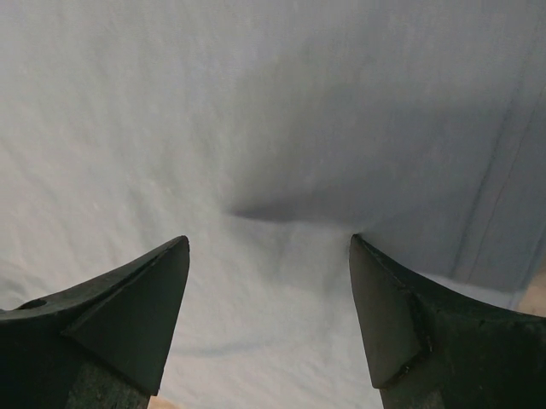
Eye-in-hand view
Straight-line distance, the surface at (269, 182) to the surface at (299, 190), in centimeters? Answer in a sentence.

The distance separating the surface at (269, 182) and the surface at (299, 190) is roughly 1.4 cm.

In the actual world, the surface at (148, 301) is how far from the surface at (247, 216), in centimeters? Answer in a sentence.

The distance separating the surface at (148, 301) and the surface at (247, 216) is roughly 7.0 cm.

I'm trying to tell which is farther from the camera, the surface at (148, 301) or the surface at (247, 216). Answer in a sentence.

Of the surface at (148, 301) and the surface at (247, 216), the one farther from the camera is the surface at (247, 216).

